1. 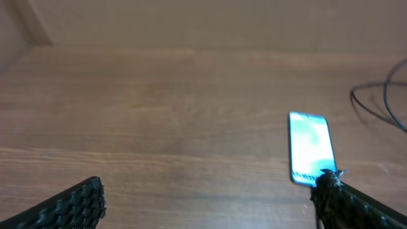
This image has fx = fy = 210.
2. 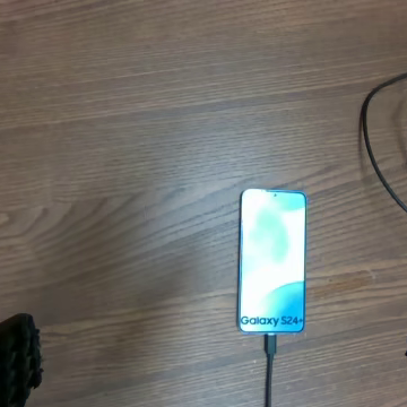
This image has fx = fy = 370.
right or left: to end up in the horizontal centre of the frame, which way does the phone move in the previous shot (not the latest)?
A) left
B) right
A
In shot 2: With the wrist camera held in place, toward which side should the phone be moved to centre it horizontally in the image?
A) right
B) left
B
